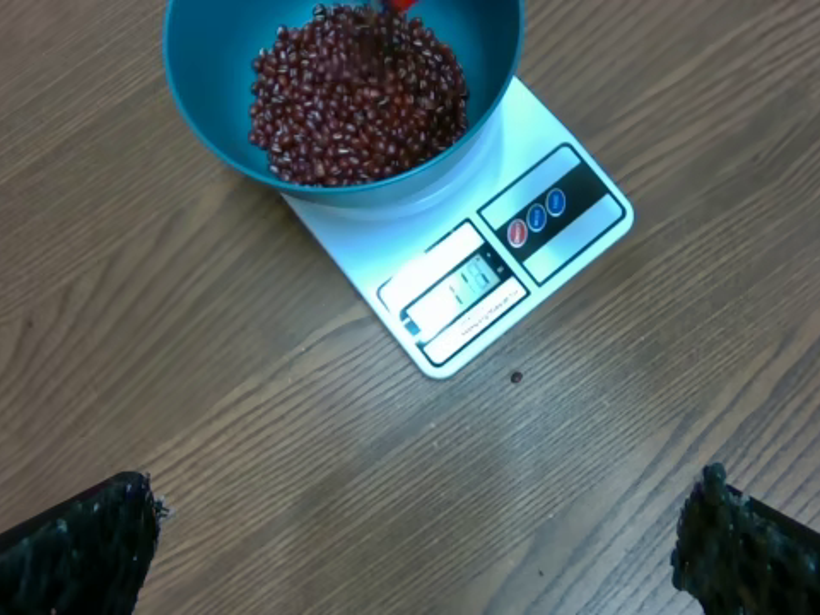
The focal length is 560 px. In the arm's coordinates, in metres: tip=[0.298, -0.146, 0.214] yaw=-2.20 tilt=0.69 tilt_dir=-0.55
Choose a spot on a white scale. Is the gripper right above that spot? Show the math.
White scale: pixel (475, 291)
Spot straight below the gripper: (449, 459)
Gap right in the picture ≈ 0.014 m
Gap up in the picture ≈ 0.092 m
Picture right, in the arm's axes = (cos(yaw), sin(yaw)) = (cos(-2.20), sin(-2.20)) = (-0.589, -0.808)
Picture up, in the arm's axes = (-sin(yaw), cos(yaw)) = (0.808, -0.589)
Move = gap right · picture right + gap up · picture up = 0.014 · (-0.589, -0.808) + 0.092 · (0.808, -0.589) = (0.066, -0.065) m
New position = tip + move = (0.298, -0.146) + (0.066, -0.065) = (0.364, -0.211) m
Distance to move = √(0.066² + (-0.065)²) = 0.093 m
Lined up (within 0.02 m)? 0.093 ≥ 0.02, so no
